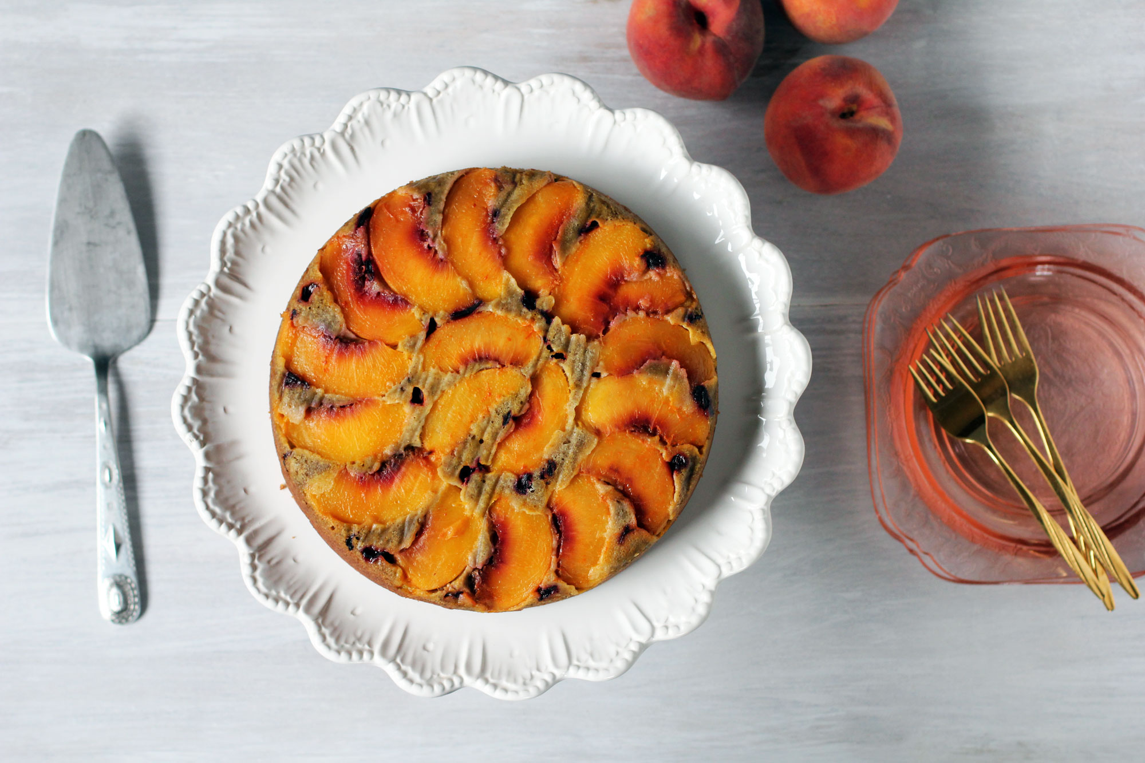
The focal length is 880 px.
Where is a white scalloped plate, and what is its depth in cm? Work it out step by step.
Position in the image: (423, 150)
Edges: (181, 333), (794, 425)
Apparent size = √((794 − 181)² + (425 − 333)²) = 620 px
Real size ≈ 31.2 cm
Distance = focal length × real size / apparent size = 880 × 31.2 / 620 = 44.3 cm
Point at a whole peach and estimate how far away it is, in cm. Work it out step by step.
Position in the image: (832, 125)
Edges: (789, 179), (877, 70)
Apparent size = √((877 − 789)² + (179 − 70)²) = 140 px
Real size ≈ 7.3 cm
Distance = focal length × real size / apparent size = 880 × 7.3 / 140 = 45.9 cm
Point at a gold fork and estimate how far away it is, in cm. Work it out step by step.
Position in the image: (998, 407)
Edges: (943, 320), (1110, 595)
Apparent size = √((1110 − 943)² + (595 − 320)²) = 322 px
Real size ≈ 16.8 cm
Distance = focal length × real size / apparent size = 880 × 16.8 / 322 = 45.9 cm
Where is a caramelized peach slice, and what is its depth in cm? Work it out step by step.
Position in the image: (474, 232)
Edges: (469, 170), (481, 299)
Apparent size = √((481 − 469)² + (299 − 170)²) = 130 px
Real size ≈ 6.1 cm
Distance = focal length × real size / apparent size = 880 × 6.1 / 130 = 41.3 cm
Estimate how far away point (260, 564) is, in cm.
43.5
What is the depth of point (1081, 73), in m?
0.51
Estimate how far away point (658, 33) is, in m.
0.46
